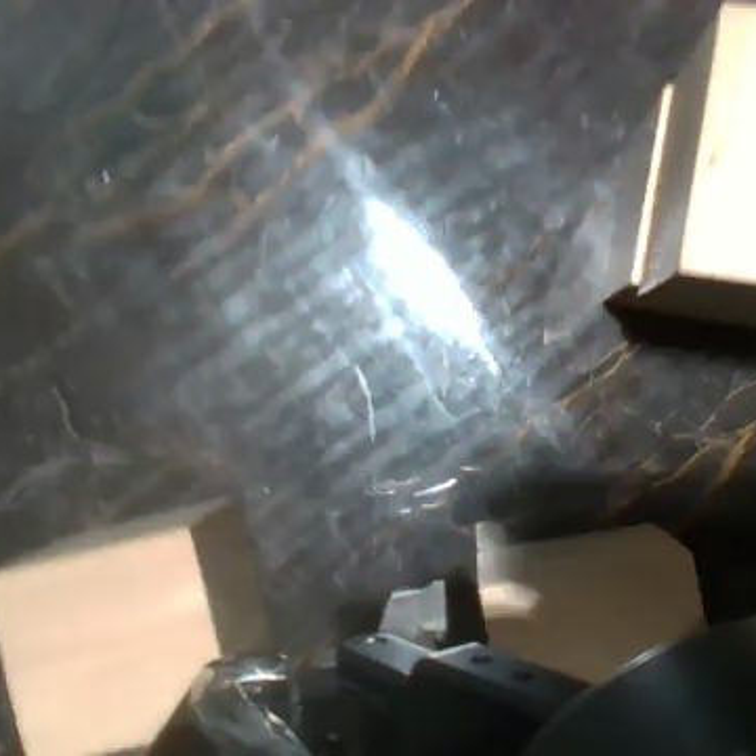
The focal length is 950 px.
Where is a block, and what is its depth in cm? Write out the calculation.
Pixel: (129, 601)
Endpoints: (2, 669), (263, 603)
Apparent span = sqrt((263 - 2)^2 + (669 - 603)^2) = 269 px
True span ≈ 6.1 cm
Distance = focal length * true span / apparent span = 950 * 6.1 / 269 = 21.5 cm
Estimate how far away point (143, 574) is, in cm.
20.2
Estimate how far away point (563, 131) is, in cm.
25.5
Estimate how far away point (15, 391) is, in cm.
25.3
